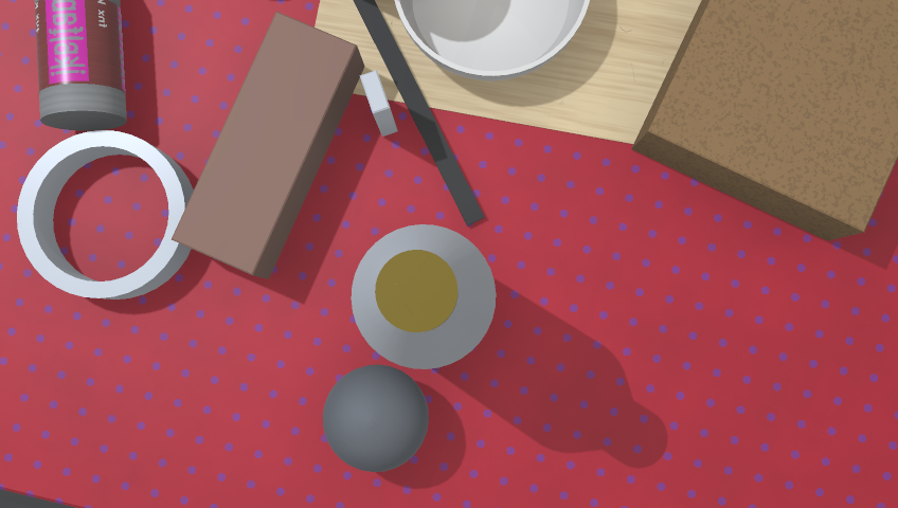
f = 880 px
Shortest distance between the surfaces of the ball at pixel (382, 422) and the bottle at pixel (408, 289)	0.009 m
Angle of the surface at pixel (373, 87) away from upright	90°
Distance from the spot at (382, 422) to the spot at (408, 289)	0.147 m
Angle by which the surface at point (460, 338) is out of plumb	26°
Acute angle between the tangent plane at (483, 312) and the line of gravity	26°
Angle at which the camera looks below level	85°
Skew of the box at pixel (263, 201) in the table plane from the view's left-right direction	66°
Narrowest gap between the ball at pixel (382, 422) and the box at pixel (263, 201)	0.072 m
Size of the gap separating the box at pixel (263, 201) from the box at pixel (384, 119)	0.012 m
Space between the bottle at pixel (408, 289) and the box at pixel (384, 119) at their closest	0.071 m
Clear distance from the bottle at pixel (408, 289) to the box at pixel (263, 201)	0.062 m
